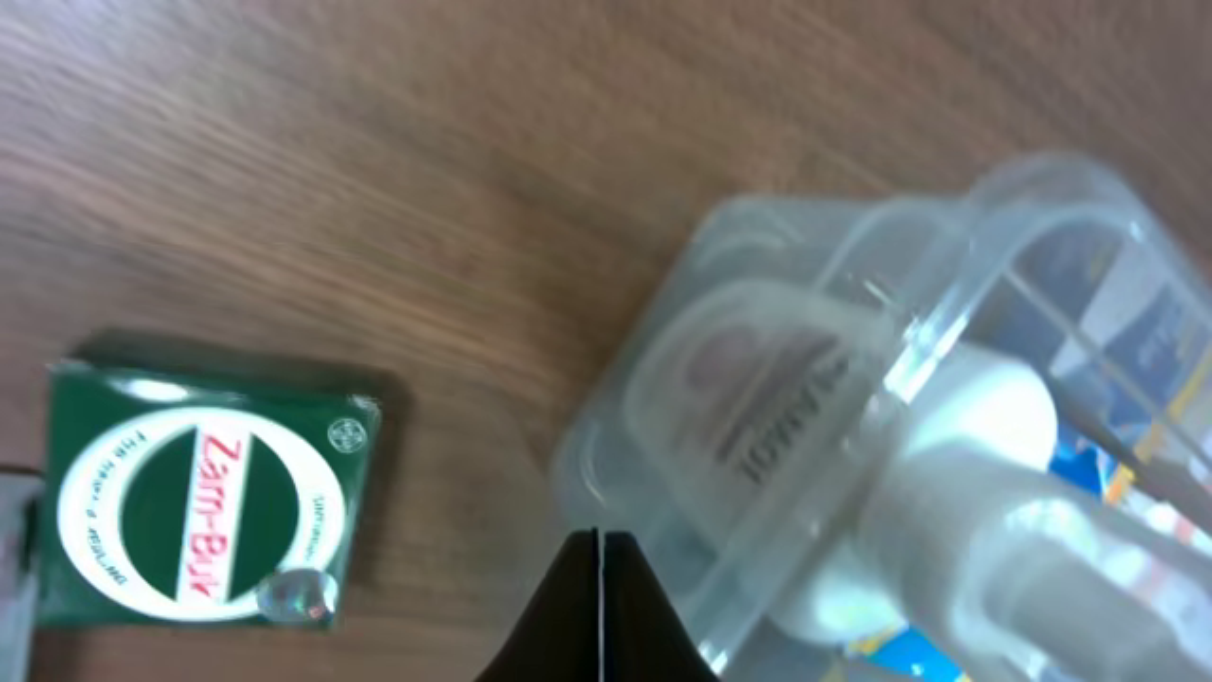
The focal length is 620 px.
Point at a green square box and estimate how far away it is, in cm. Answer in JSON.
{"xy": [209, 463], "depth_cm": 13.3}
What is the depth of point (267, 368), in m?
0.156
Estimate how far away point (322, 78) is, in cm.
14.2
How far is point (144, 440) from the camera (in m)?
0.129
